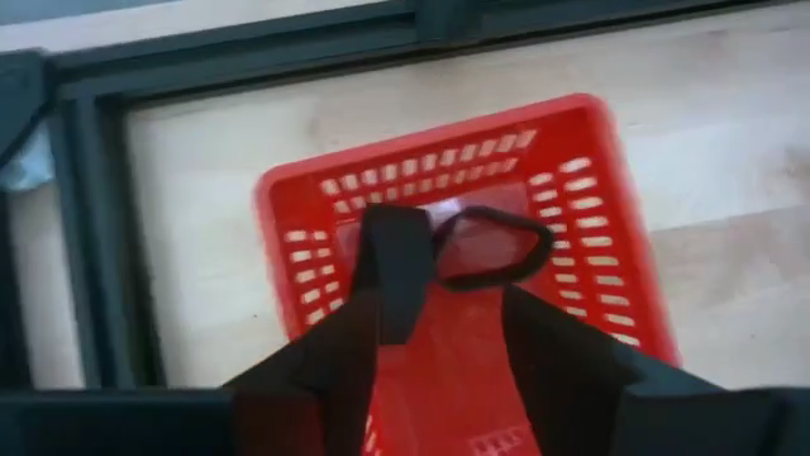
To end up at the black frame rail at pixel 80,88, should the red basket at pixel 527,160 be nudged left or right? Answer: Left.
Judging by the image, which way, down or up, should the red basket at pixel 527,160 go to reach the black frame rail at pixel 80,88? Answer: Up.
